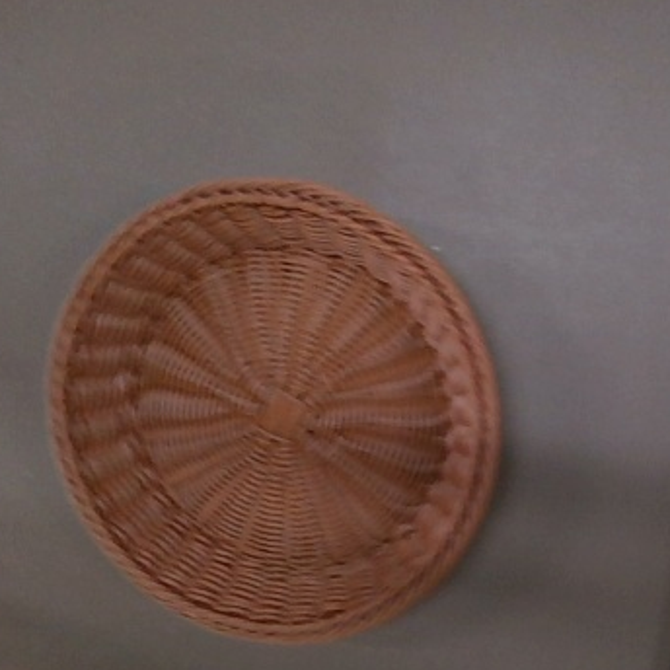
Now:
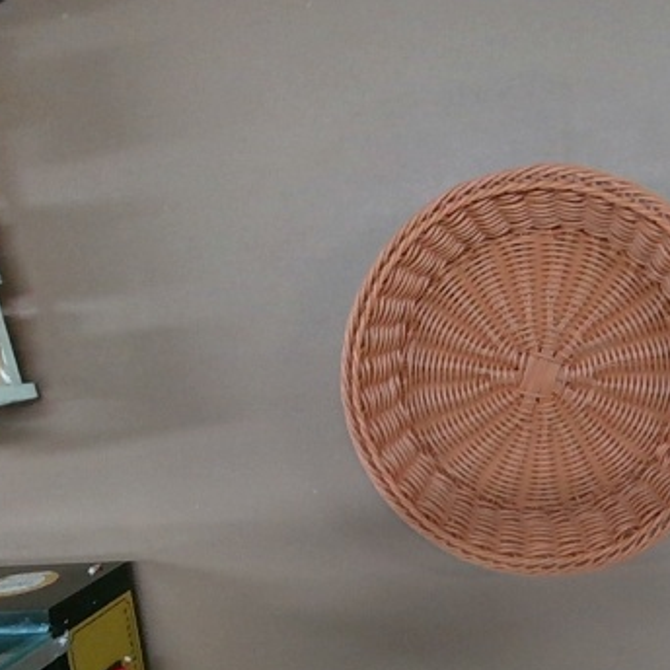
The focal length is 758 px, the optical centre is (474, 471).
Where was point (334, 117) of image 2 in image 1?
[122, 63]
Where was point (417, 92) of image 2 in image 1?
[220, 60]
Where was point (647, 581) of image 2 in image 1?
[363, 664]
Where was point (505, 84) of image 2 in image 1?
[318, 79]
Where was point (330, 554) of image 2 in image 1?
[33, 543]
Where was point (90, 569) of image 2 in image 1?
out of view
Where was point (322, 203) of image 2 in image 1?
[91, 157]
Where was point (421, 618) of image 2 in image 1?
[118, 637]
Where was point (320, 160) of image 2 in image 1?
[98, 107]
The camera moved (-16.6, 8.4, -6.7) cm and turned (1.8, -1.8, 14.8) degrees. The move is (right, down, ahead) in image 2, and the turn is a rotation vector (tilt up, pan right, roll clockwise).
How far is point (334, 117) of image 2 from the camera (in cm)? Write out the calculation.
Same point in image 1: (122, 63)
Lens distortion: small
With the camera's turn undone = (122, 63) rotated by (-1.8, 1.8, -14.8) degrees = (69, 196)
Disparity in x = 69 - 334 = -265 px
Pixels from centre = 69 - 474 = -405 px
Depth = (focal length * move right - pixels from centre * move ahead) / disparity = (758 * (-16.6) - (-405) * (-6.7)) / (-265) = (-12582.8 - 2713.5) / (-265) = -15296.3 / (-265) = 57.7 cm
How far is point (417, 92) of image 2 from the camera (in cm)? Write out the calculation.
Same point in image 1: (220, 60)
Lens distortion: small
With the camera's turn undone = (220, 60) rotated by (-1.8, 1.8, -14.8) degrees = (159, 168)
Disparity in x = 159 - 417 = -258 px
Pixels from centre = 159 - 474 = -315 px
Depth = (focal length * move right - pixels from centre * move ahead) / disparity = (758 * (-16.6) - (-315) * (-6.7)) / (-258) = (-12582.8 - 2110.5) / (-258) = -14693.3 / (-258) = 57.0 cm
